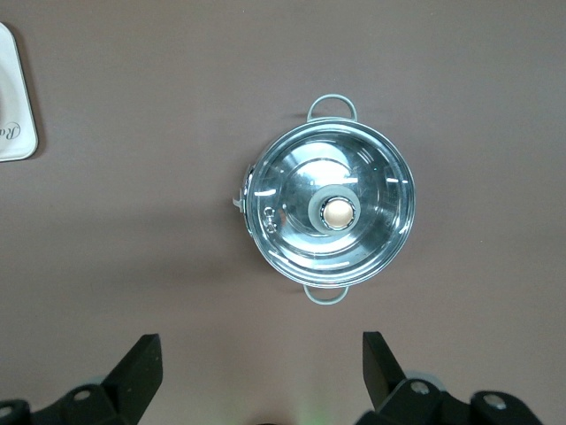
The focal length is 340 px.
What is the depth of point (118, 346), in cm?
64.0
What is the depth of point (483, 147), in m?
0.602
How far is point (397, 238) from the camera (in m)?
0.493
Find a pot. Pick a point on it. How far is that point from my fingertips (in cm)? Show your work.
Where the fingertips would meet: at (262, 338), depth ~ 16.4 cm
Pot: at (325, 201), depth ~ 43.6 cm
Forward = object depth - fingertip depth = 43.6 - 16.4 = 27.2 cm
Right of the fingertips ~ 6.1 cm
Down from the fingertips ~ -7.6 cm
Straight-line distance = sqrt(forward**2 + right**2 + down**2) = sqrt(27.2**2 + 6.1**2 + (-7.6)**2) = 28.9 cm
